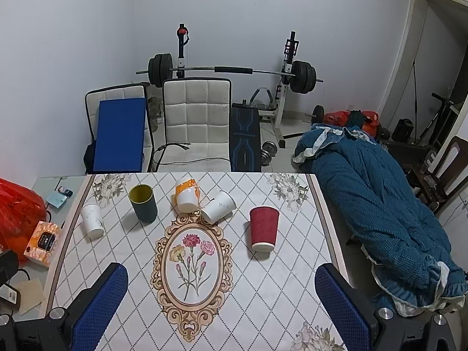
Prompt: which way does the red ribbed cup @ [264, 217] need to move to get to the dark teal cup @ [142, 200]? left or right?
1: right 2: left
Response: 2

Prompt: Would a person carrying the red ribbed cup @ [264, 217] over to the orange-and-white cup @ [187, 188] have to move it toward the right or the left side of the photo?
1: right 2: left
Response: 2

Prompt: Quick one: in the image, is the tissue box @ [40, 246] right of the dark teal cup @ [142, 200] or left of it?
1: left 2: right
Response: 1

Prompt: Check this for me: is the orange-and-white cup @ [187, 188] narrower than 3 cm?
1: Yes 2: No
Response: 2

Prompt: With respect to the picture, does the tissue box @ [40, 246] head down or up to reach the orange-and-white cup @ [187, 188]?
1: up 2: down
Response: 1

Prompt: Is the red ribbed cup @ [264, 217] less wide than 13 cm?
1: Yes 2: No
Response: 1

